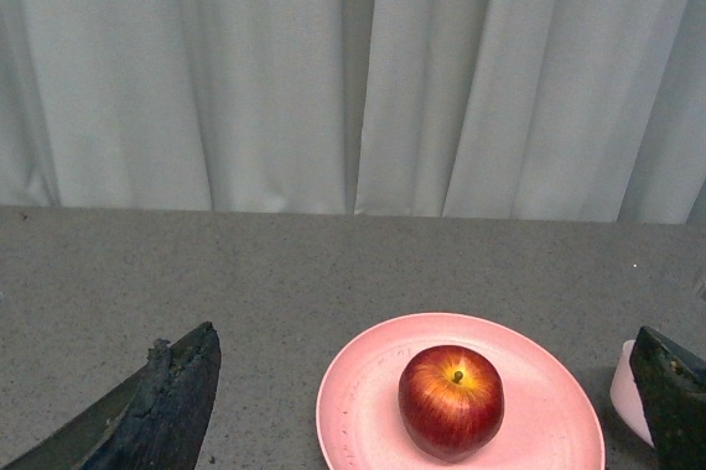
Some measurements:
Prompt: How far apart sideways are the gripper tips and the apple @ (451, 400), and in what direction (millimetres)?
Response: Right 44 millimetres.

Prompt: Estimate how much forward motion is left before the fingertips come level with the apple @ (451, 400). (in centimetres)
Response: 17.2 centimetres.

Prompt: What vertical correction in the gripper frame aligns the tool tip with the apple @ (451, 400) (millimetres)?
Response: Down 201 millimetres.

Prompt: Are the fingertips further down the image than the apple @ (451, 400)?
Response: No.

